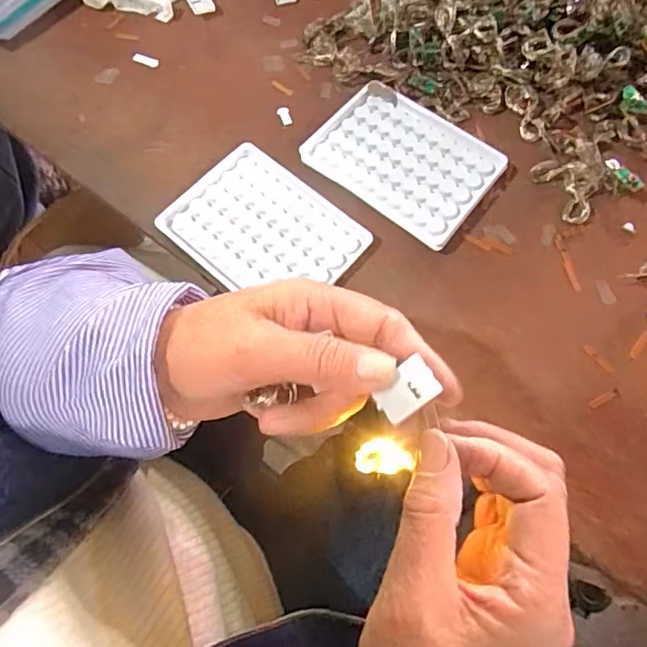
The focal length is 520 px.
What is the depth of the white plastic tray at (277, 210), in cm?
37.8
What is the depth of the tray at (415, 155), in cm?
39.8
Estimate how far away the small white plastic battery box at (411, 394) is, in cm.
22.7
